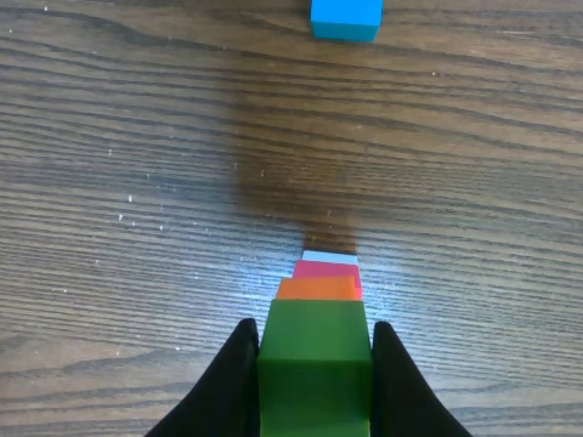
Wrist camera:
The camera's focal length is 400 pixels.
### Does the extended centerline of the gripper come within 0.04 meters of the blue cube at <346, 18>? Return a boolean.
false

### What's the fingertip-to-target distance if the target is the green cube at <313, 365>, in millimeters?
approx. 20 millimeters

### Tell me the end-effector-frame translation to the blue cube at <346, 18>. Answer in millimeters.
right by 10 millimeters, up by 71 millimeters, forward by 90 millimeters

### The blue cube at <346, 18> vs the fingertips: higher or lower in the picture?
higher

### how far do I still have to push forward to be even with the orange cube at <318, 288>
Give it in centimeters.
approx. 2.0 centimeters

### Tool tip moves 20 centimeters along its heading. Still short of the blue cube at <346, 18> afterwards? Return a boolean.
false

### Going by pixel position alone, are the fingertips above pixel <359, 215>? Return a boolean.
false

